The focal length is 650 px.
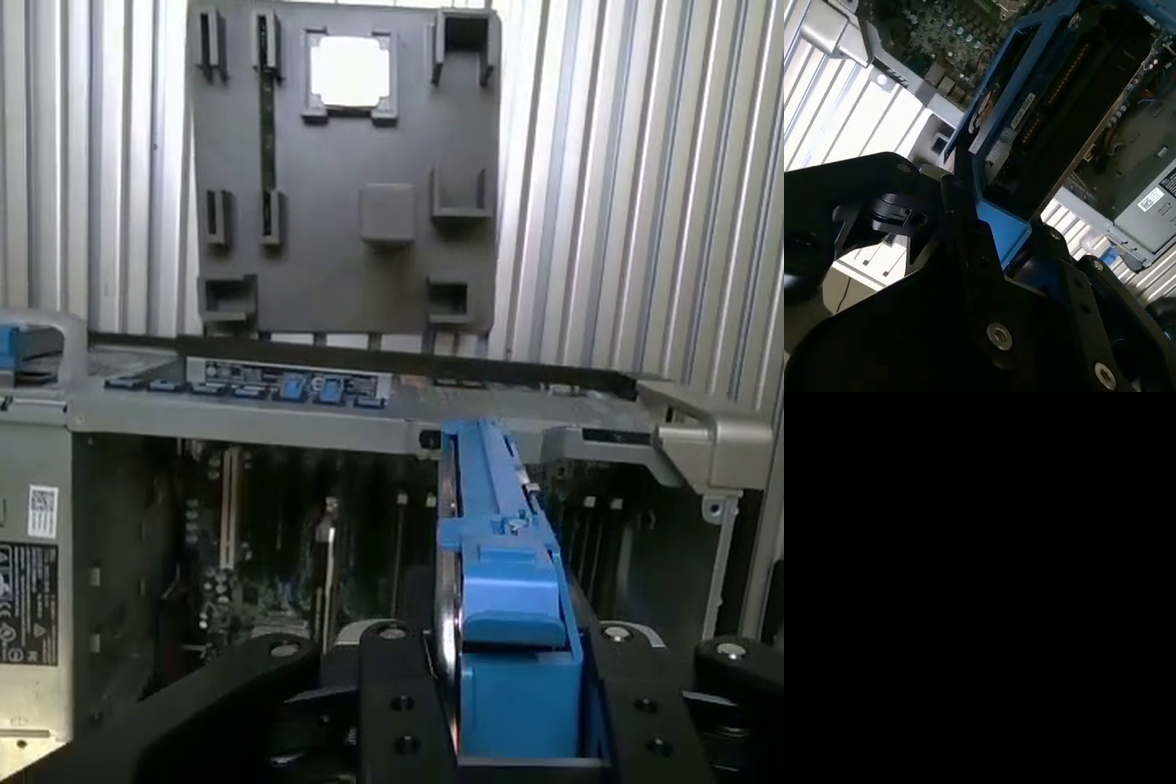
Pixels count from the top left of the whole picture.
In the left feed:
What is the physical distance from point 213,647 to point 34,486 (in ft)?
0.742

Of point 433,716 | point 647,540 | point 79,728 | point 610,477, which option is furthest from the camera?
point 610,477

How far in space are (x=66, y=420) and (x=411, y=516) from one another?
23.8 centimetres

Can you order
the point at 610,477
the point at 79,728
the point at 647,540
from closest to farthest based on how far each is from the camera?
1. the point at 79,728
2. the point at 647,540
3. the point at 610,477

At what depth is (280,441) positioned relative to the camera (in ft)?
1.008

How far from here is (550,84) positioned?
1.458 ft

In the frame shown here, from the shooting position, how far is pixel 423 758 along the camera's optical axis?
0.080m

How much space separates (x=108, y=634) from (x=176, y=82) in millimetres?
352

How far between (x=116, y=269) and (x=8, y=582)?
226mm

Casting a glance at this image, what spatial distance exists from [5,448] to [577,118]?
0.404 m

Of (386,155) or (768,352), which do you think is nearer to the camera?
(386,155)

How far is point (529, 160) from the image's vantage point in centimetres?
45.4

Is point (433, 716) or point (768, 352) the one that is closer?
point (433, 716)

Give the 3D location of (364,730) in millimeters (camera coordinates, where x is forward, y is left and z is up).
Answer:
(87, 4, -46)

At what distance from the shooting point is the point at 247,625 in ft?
1.576

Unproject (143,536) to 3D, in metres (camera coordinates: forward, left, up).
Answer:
(0.413, 0.153, -0.090)

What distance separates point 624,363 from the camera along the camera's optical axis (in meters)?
0.471

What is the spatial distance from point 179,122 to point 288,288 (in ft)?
0.430

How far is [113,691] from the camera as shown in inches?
14.96

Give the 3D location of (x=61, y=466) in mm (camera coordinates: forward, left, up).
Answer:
(313, 155, -35)

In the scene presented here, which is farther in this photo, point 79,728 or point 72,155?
point 72,155

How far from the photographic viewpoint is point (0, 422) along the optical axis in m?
0.309

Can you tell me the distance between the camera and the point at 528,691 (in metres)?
0.106
